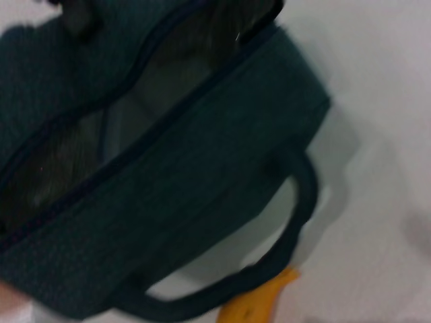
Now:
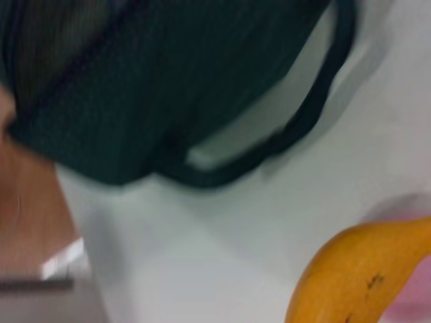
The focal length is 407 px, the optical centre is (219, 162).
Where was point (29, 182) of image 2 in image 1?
out of view
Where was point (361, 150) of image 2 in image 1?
[330, 293]
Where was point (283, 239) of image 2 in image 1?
out of view
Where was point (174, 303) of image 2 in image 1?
out of view
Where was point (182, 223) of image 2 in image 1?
out of view
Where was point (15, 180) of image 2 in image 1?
out of view
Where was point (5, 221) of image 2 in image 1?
out of view
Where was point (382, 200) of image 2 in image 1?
out of view
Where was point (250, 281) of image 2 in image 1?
out of view
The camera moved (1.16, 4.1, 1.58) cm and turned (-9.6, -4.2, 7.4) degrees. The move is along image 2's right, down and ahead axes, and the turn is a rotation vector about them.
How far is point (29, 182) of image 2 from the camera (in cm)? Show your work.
Same point in image 1: out of view, so can't triangulate
Estimated depth ~ 119.3 cm
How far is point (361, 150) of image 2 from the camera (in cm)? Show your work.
Same point in image 1: (330, 293)
Lens distortion: small
Corrected for the turn = (330, 293) rotated by (9.6, 4.2, -7.4) degrees = (370, 206)
Disparity in y = 206 - 150 = 56 px
Pixels from centre = 206 - 162 = 44 px
Depth = (focal length * move down - pixels from centre * move ahead) / disparity = (407 * 4.1 - 44 * 1.58) / 56 = (1668.7 - 69.52) / 56 = 1599.18 / 56 = 28.6 cm
